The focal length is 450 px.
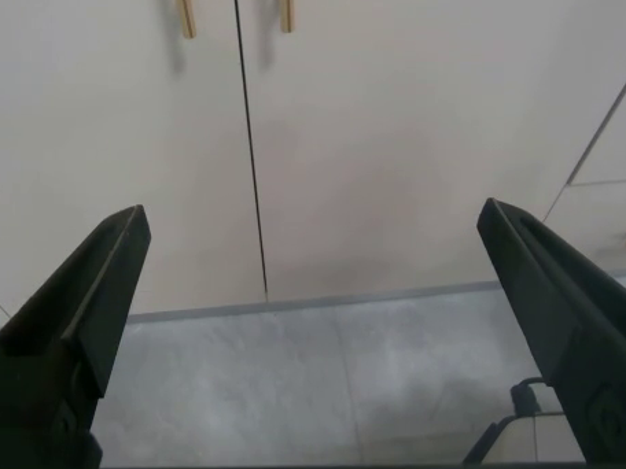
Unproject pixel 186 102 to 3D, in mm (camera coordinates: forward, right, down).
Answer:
(398, -115, -120)

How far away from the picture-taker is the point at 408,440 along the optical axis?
0.671 metres

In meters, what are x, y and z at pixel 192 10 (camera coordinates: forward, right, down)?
(0.337, -0.092, -0.172)

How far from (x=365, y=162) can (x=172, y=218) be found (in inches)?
8.97

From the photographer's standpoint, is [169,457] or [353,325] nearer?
[169,457]

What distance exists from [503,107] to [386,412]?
0.472 meters

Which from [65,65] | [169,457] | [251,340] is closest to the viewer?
[65,65]

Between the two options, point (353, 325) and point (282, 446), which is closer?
point (282, 446)

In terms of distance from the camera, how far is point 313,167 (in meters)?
0.484

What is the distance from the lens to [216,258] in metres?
0.580

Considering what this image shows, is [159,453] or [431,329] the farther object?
[431,329]

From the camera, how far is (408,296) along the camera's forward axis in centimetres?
84.2

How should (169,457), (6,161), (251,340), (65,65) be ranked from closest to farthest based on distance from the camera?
(65,65), (6,161), (169,457), (251,340)

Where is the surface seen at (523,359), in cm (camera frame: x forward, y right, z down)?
(77.1, 35.2, 21.1)

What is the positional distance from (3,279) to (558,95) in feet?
2.235

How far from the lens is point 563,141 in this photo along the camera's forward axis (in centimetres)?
52.0

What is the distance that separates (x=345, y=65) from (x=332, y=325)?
50.6 centimetres

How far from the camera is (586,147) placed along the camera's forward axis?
537mm

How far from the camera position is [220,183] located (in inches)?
18.86

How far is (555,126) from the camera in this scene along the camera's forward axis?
50.1cm

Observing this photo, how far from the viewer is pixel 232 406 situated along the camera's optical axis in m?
0.690

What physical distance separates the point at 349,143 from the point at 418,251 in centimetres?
23.7

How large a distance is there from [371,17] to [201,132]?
18.3 centimetres
